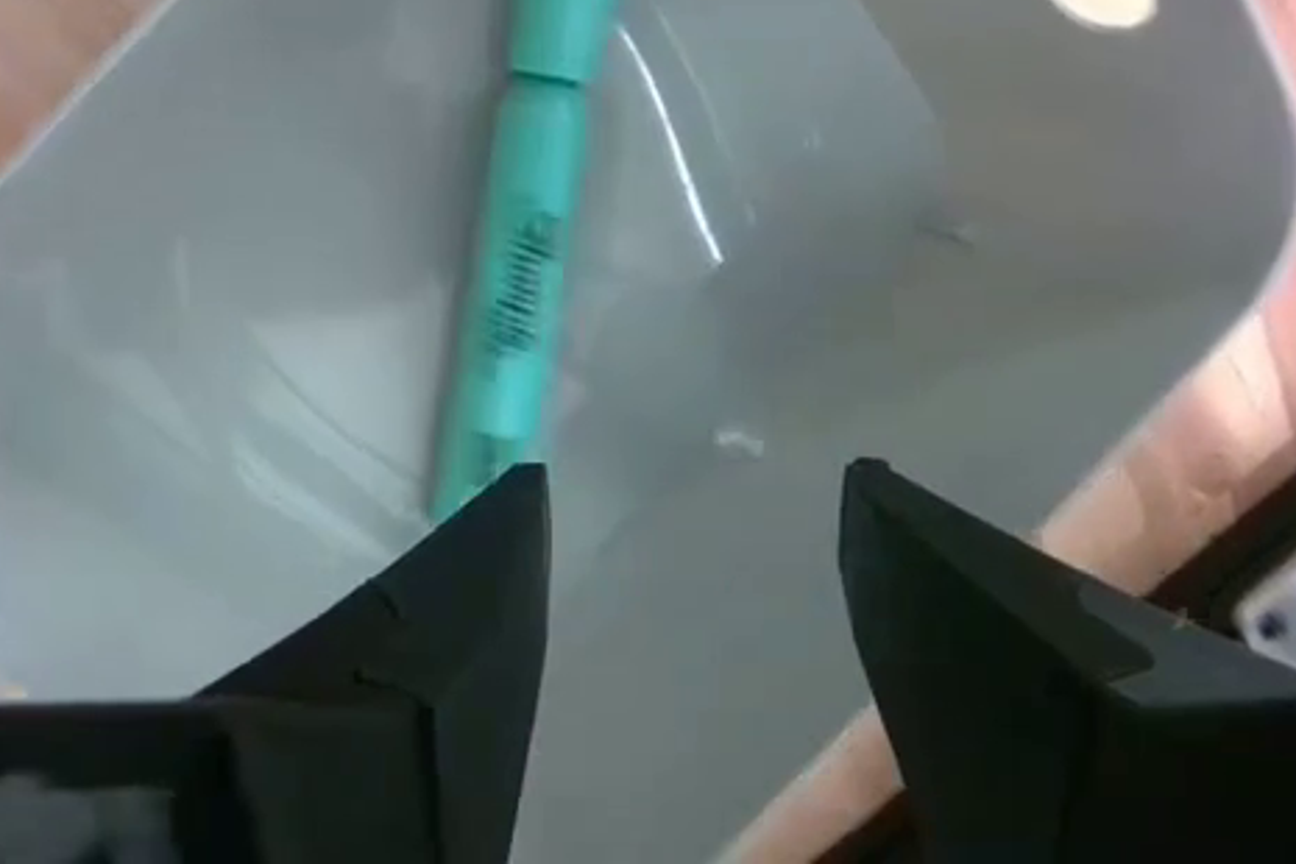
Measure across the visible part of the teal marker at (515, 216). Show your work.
Real span ~ 1.6 cm
Edges: (482, 211), (567, 224)
Apparent span = sqrt((567 - 482)**2 + (224 - 211)**2) = 86 px
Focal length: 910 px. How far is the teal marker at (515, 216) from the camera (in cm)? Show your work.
Distance from the camera = focal length * real span / apparent span = 910 * 1.6 / 86 = 16.9 cm
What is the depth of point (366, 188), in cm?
16.9
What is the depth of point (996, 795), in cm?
7.2
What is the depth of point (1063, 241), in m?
0.17
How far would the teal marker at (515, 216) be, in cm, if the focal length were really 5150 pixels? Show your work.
Distance from the camera = focal length * real span / apparent span = 5150 * 1.6 / 86 = 95.8 cm
